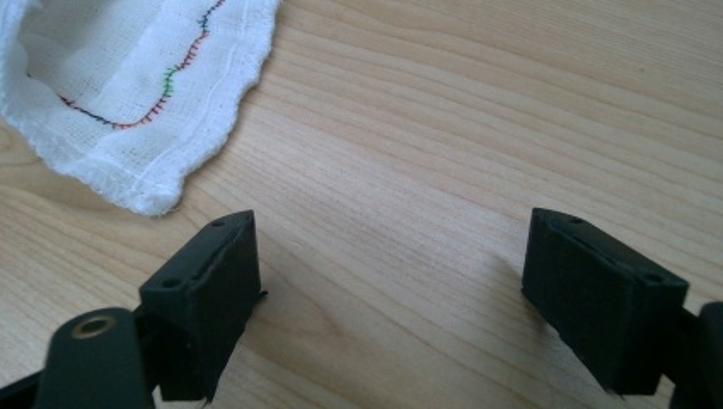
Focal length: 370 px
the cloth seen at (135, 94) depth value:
14.1 cm
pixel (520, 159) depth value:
12.6 cm
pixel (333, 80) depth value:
14.5 cm
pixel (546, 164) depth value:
12.5 cm
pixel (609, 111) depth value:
13.7 cm
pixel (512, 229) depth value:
11.3 cm
